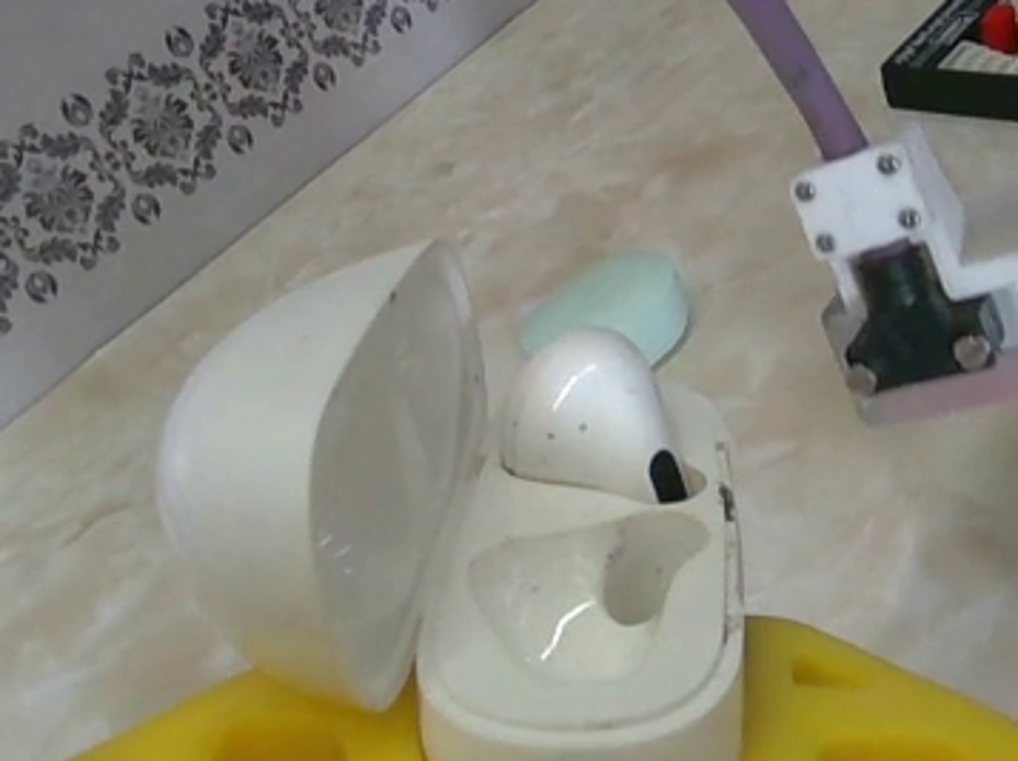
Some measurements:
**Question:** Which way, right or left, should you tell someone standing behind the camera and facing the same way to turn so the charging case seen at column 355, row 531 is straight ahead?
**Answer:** left

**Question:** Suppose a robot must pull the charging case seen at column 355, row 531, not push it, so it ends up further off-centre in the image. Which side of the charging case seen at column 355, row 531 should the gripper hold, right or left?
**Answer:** left

